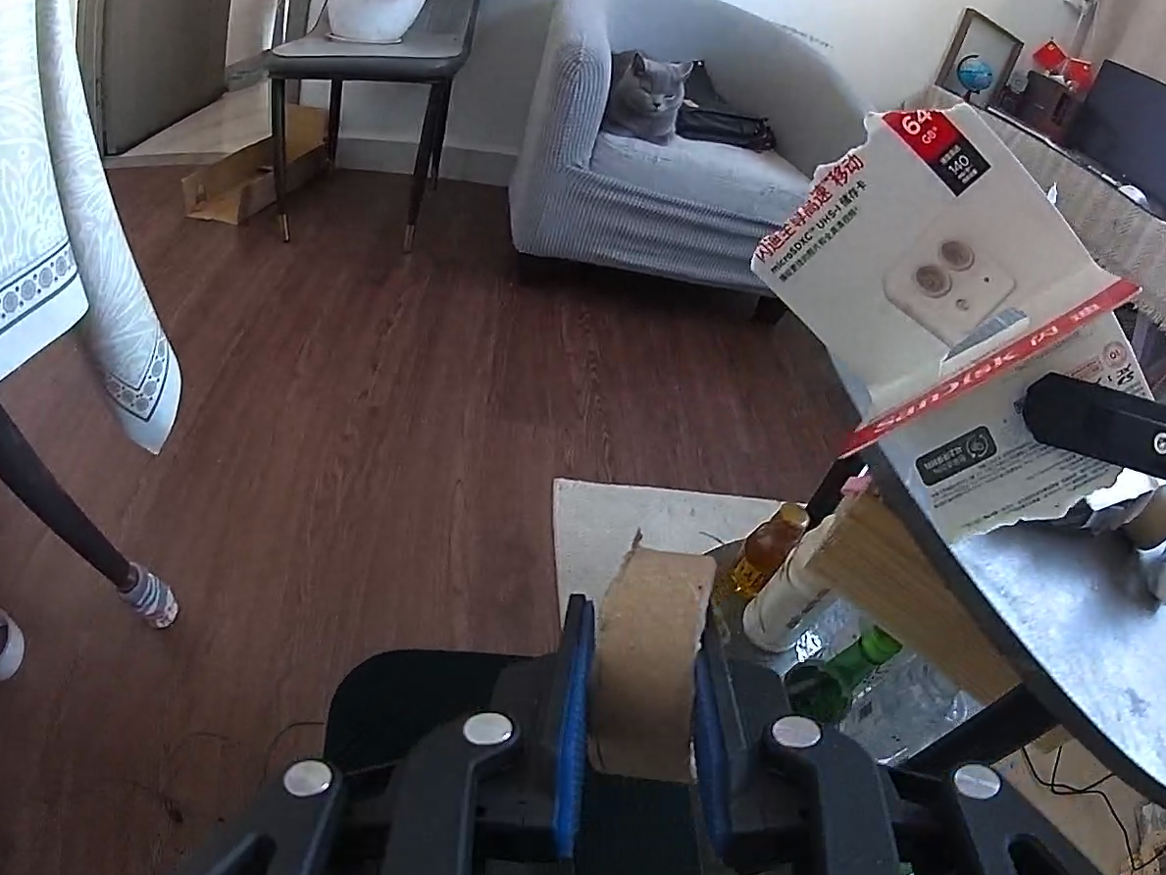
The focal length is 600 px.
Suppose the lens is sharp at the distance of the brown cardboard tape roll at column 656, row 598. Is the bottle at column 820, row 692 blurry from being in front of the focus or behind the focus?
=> behind the focus
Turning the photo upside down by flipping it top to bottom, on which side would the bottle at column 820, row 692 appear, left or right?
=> right
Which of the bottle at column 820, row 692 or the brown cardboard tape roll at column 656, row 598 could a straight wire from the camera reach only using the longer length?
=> the bottle
